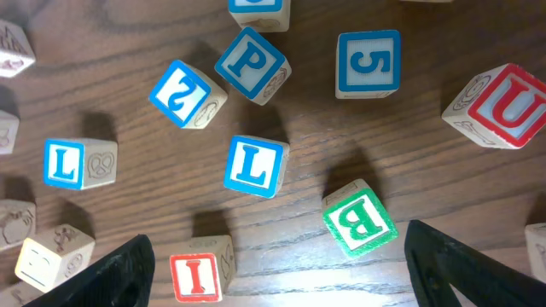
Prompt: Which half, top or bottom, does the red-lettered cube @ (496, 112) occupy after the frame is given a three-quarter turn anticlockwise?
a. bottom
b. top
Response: a

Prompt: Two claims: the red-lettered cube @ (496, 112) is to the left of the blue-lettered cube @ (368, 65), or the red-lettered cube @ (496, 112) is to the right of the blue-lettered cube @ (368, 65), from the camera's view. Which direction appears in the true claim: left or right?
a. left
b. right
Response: b

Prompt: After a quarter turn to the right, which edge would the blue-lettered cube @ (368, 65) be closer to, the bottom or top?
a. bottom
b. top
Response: a

